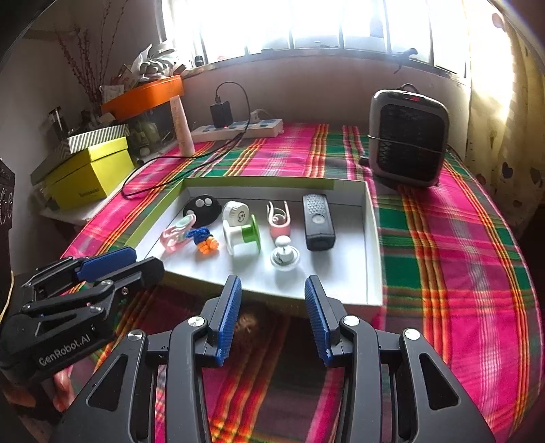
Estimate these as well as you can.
camera distance the spot at pixel column 212, row 125 minus the spot at pixel column 116, row 342: 38 centimeters
depth gap the spot at pixel column 370, row 248 vs the spot at pixel column 264, row 298: 4 centimeters
3D distance between the spot at pixel column 228, row 167 and the spot at pixel column 264, row 298: 27 centimeters
